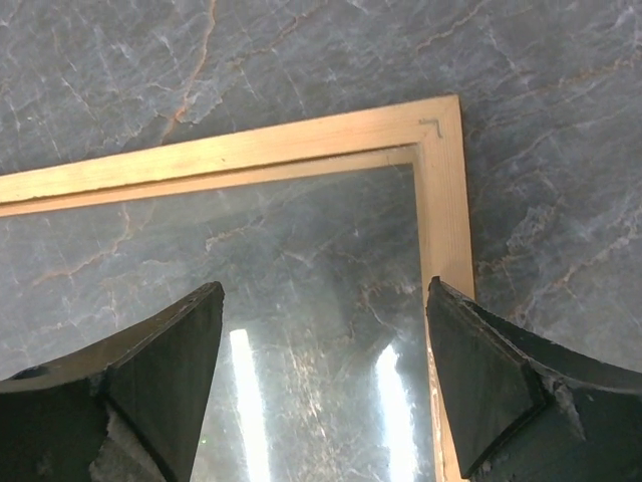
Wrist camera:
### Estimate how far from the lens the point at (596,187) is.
6.0 inches, roughly.

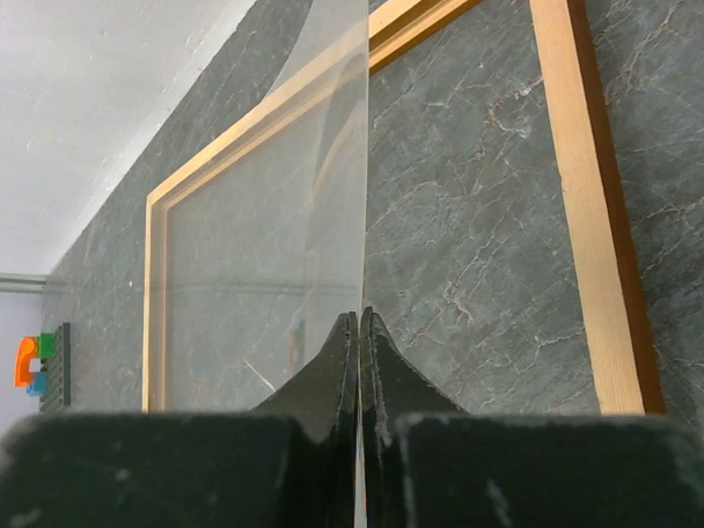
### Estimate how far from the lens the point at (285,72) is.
14.9 inches, roughly.

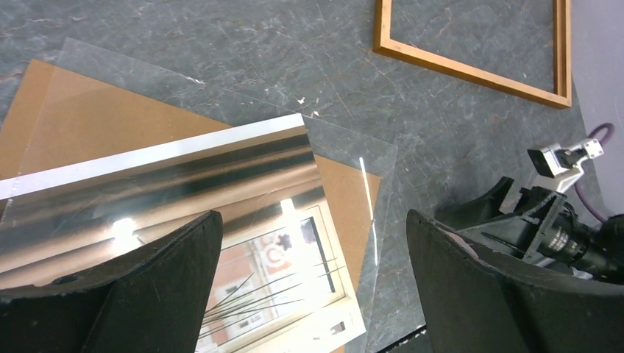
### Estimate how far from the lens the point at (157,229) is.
13.1 inches, roughly.

